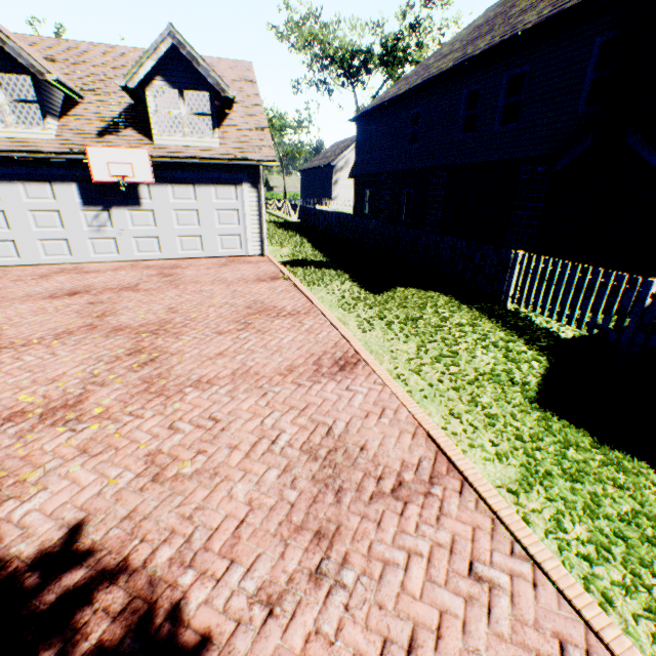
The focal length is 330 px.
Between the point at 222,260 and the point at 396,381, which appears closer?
the point at 396,381

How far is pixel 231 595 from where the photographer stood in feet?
8.66

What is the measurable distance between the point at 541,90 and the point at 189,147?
37.5 feet

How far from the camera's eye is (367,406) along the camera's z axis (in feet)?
15.5

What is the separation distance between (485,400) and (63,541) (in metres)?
5.26

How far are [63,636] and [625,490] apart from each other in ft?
18.0

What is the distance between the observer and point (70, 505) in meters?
3.23

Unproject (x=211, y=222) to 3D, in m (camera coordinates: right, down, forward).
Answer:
(-4.45, -4.02, 12.54)

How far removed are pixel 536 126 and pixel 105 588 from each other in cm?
1382

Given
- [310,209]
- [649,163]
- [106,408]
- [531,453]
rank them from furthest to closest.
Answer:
1. [310,209]
2. [649,163]
3. [106,408]
4. [531,453]

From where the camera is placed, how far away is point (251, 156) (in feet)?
39.3

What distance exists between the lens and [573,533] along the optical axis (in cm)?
326

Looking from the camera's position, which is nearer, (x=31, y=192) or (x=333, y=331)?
(x=333, y=331)

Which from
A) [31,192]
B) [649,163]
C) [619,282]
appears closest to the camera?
[619,282]

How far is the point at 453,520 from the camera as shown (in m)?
3.27

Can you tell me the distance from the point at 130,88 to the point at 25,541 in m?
12.4

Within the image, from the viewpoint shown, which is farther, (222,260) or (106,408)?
(222,260)

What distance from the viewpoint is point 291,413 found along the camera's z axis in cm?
452

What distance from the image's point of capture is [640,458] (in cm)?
408

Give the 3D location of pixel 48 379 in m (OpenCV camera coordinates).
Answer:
(-4.33, 0.80, 5.08)

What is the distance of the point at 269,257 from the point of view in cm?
1314

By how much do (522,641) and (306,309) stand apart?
6.54m

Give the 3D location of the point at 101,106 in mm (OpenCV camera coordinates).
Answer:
(-8016, -7870, 11633)
